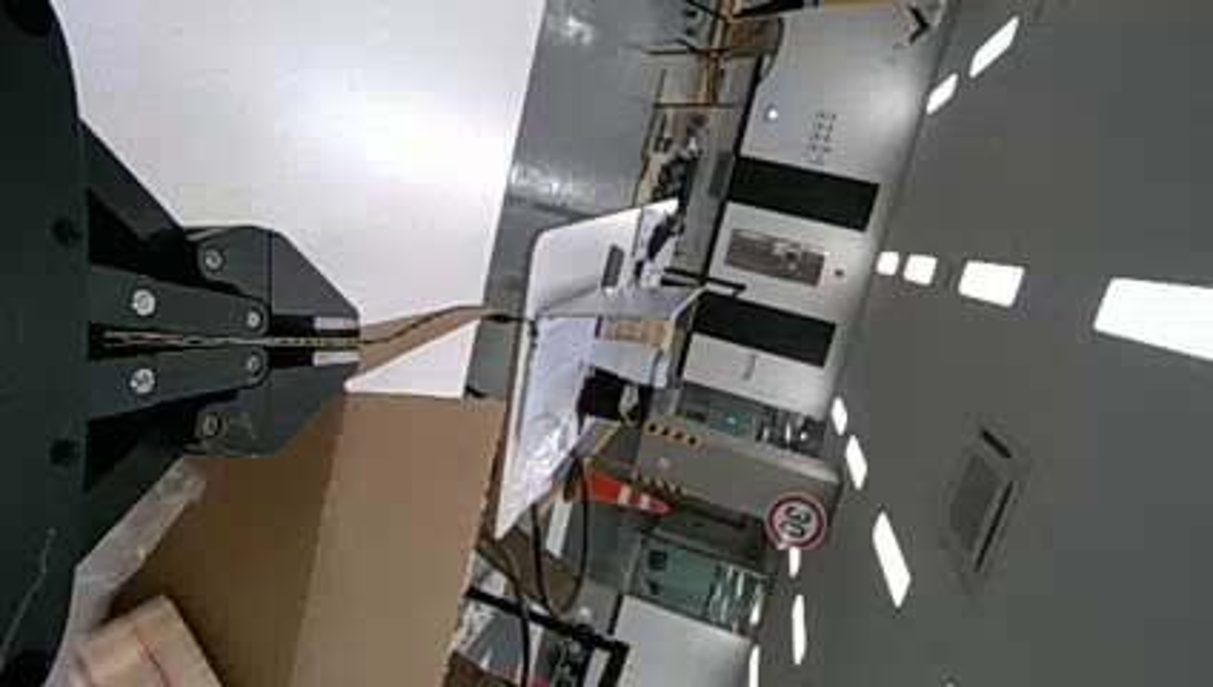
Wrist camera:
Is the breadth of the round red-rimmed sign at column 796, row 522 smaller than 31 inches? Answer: yes
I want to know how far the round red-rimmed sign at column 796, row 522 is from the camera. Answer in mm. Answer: 4816
